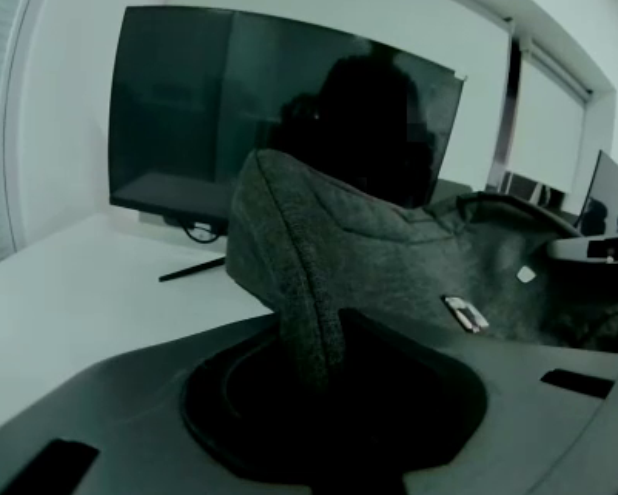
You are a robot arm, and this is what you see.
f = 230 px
What distance is the spot at pixel x=238, y=31 from the camera at?
a. 0.246 metres b. 0.522 metres
-> a.
Check which of the spot at pixel x=433, y=70 and the spot at pixel x=524, y=252 is farther from the camera.
a. the spot at pixel x=524, y=252 b. the spot at pixel x=433, y=70
-> b.
What's the range from the camera to the spot at pixel x=267, y=45?
a. 0.519 metres b. 0.732 metres c. 0.368 metres d. 0.260 metres
-> d.
I want to know how far the spot at pixel x=216, y=124 is from the spot at pixel x=142, y=96.
a. 0.960 metres b. 0.508 metres c. 0.143 metres d. 0.269 metres
-> c.
